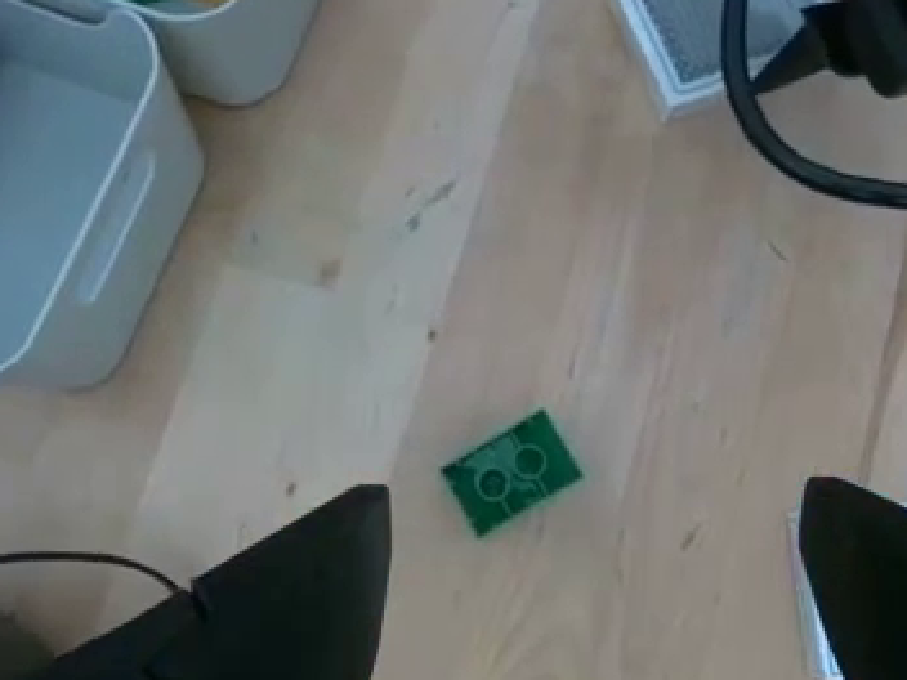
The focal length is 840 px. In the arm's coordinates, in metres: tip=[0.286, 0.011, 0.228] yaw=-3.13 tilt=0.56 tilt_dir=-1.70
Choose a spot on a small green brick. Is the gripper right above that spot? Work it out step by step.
Small green brick: at (508, 475)
Spot straight below the gripper: (493, 526)
Gap right in the picture ≈ 0.006 m
Gap up in the picture ≈ 0.020 m
Picture right, in the arm's axes = (cos(yaw), sin(yaw)) = (cos(-3.13), sin(-3.13)) = (-1.000, -0.012)
Picture up, in the arm's axes = (-sin(yaw), cos(yaw)) = (0.012, -1.000)
Move = gap right × picture right + gap up × picture up = 0.006 × (-1.000, -0.012) + 0.020 × (0.012, -1.000) = (-0.006, -0.020) m
New position = tip + move = (0.286, 0.011) + (-0.006, -0.020) = (0.280, -0.009) m
Length of the move = √((-0.006)² + (-0.020)²) = 0.021 m
Lined up (within 0.02 m)? 0.021 ≥ 0.02, so no
